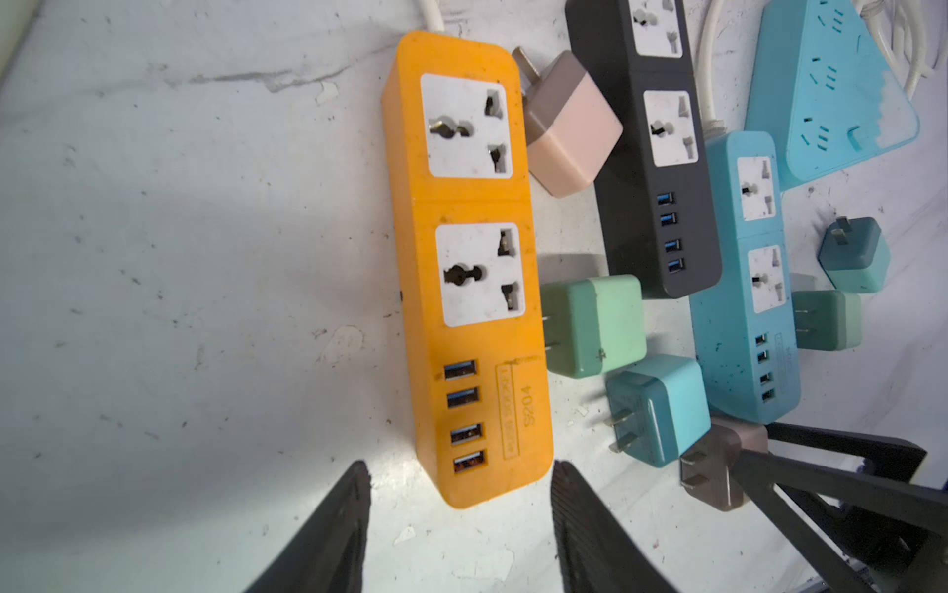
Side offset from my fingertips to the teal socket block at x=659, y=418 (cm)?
right by 9.7 cm
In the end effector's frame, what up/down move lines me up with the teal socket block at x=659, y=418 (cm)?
down by 3.8 cm
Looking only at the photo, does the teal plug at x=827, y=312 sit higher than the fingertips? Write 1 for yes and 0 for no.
1
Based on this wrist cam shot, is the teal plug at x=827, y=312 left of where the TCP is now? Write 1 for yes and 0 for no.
0
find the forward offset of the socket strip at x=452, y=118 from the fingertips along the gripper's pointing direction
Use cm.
about 7.2 cm
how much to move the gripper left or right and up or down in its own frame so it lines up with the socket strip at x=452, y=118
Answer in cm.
left by 0.3 cm, up by 8.6 cm
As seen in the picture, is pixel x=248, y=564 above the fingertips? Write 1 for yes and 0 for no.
0
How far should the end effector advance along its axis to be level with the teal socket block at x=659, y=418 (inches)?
about 2.3 in
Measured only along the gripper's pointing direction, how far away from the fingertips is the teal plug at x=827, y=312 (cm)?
about 14.4 cm
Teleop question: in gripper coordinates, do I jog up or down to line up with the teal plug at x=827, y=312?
down
